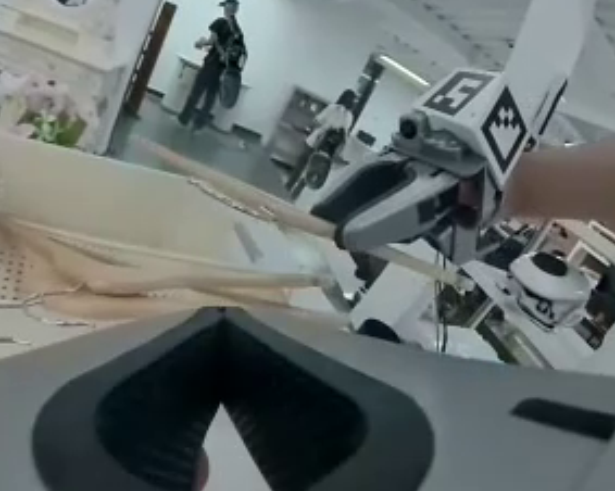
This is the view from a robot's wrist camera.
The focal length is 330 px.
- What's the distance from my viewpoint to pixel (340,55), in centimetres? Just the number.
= 434
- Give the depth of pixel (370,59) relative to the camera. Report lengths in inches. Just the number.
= 180
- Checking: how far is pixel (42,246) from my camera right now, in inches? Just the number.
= 14
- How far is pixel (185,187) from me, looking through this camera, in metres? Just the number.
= 0.46
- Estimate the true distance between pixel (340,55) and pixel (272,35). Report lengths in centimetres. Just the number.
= 108
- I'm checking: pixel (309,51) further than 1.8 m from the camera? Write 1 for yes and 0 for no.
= 1
